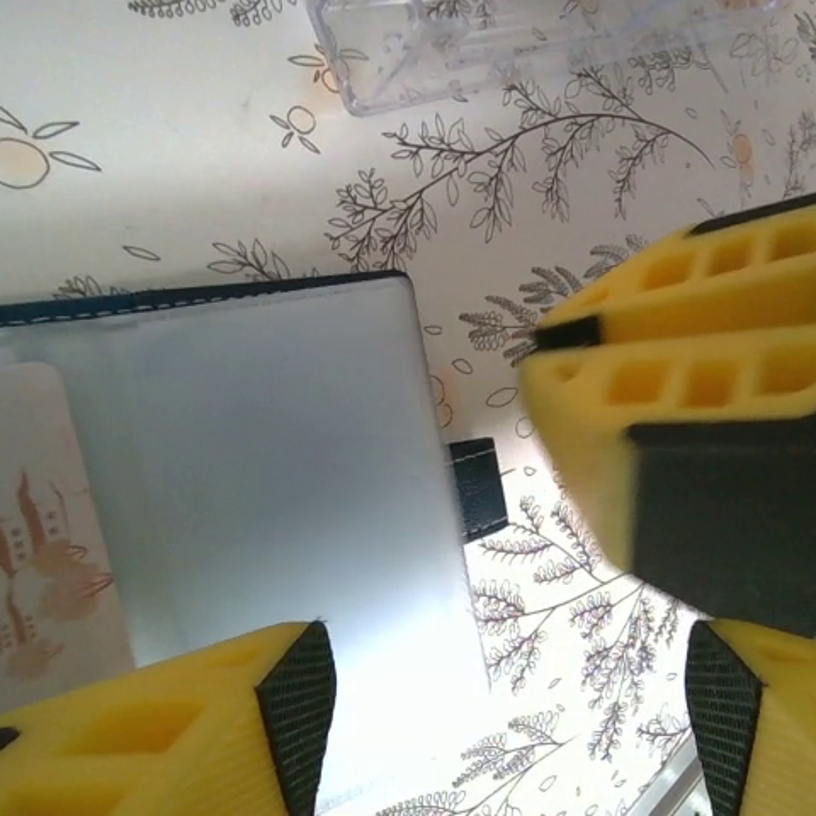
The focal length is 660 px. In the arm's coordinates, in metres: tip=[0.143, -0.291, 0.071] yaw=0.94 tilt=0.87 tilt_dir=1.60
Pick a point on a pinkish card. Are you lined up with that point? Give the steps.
Pinkish card: pixel (36, 621)
Where the gripper would land, going straight down: (346, 596)
Error right in the picture ≈ -0.051 m
Error up in the picture ≈ 0.005 m (measured parallel to the ground, though from here the point appears below the landing spot)
Picture right, in the arm's axes = (cos(yaw), sin(yaw)) = (cos(0.94), sin(0.94)) = (0.590, 0.808)
Picture up, in the arm's axes = (-sin(yaw), cos(yaw)) = (-0.808, 0.590)
Move = error right × picture right + error up × picture up = -0.051 × (0.590, 0.808) + 0.005 × (-0.808, 0.590) = (-0.034, -0.038) m
New position = tip + move = (0.143, -0.291) + (-0.034, -0.038) = (0.109, -0.329) m
Distance to move = √((-0.034)² + (-0.038)²) = 0.051 m
Lined up (within 0.02 m)? 0.051 ≥ 0.02, so no
